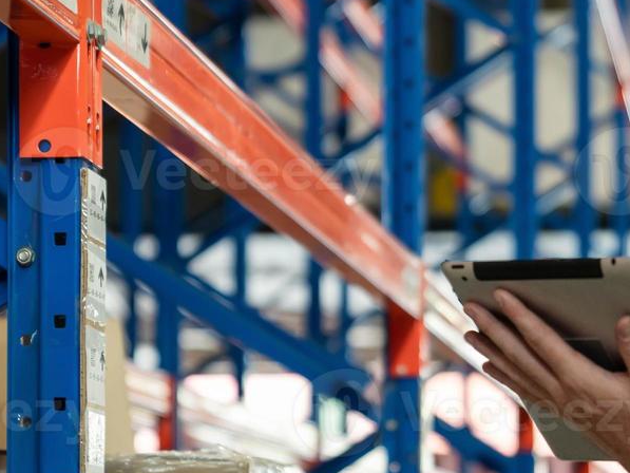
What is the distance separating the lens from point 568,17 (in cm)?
1588

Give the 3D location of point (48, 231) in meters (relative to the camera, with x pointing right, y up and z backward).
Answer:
(-0.39, 0.01, -2.73)

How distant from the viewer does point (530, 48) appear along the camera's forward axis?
803 cm

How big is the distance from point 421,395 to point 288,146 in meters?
1.49

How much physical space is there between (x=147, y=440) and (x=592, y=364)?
32.5ft

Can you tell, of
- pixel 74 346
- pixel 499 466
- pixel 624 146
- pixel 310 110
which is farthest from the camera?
pixel 624 146

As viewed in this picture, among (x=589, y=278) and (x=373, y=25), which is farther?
(x=373, y=25)

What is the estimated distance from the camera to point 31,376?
106 inches

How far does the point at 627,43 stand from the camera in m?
13.0

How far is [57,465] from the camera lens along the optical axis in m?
2.69

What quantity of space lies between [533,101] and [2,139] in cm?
985

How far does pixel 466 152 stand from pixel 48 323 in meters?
10.9

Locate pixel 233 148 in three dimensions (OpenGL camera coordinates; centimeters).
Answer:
(-16, 18, -373)

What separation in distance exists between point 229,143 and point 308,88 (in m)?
6.47

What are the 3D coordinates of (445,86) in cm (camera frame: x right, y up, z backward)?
(62, 72, -879)

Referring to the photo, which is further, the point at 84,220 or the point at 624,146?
the point at 624,146

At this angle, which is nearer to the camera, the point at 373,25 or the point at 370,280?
the point at 370,280

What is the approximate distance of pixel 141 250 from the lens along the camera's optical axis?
14.5m

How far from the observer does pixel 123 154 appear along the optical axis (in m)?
8.07

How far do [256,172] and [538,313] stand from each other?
1.82m

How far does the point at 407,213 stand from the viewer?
568cm

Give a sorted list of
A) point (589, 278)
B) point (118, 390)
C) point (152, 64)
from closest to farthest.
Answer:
point (589, 278), point (152, 64), point (118, 390)

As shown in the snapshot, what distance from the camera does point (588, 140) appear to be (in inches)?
389
